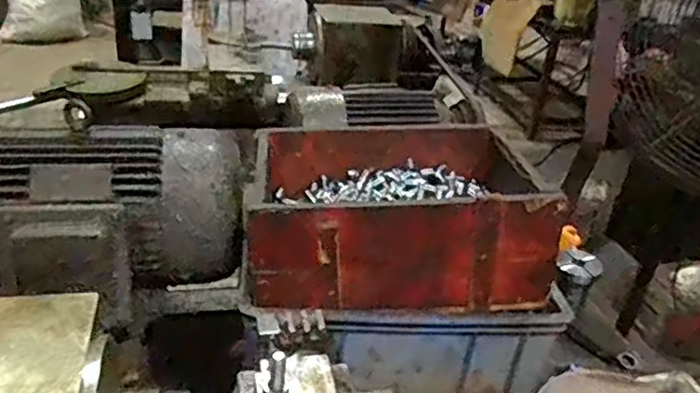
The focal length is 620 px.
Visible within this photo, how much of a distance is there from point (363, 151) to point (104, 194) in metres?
0.368

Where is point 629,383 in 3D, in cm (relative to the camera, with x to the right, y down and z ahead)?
(29.4, 19.6, 65.4)

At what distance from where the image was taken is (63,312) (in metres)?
0.439

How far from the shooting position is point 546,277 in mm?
737

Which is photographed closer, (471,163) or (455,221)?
(455,221)

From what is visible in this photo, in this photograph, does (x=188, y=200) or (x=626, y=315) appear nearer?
(x=188, y=200)

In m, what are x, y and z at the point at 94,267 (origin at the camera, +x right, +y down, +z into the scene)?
(-0.263, 0.073, 0.634)

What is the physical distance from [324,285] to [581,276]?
42.4 centimetres

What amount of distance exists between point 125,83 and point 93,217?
0.796 m

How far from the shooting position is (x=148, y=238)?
0.693 m

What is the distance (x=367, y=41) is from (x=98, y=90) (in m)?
0.589

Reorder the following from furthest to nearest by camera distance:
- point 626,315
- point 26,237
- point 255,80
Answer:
point 626,315
point 255,80
point 26,237

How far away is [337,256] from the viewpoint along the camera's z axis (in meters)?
0.676

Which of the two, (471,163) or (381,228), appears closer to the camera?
(381,228)

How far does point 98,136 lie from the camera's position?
0.717 metres

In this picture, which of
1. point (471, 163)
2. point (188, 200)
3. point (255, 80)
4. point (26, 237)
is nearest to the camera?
point (26, 237)

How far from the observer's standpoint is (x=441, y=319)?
0.728 meters

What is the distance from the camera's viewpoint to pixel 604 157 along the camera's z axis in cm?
275.6

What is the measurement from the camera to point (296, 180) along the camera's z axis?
0.884 m

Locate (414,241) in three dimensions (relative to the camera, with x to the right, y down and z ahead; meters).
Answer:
(0.070, 0.050, 0.678)

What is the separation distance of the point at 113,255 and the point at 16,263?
0.091 meters

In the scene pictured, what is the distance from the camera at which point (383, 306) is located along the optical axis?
2.343ft

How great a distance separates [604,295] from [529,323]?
5.131ft
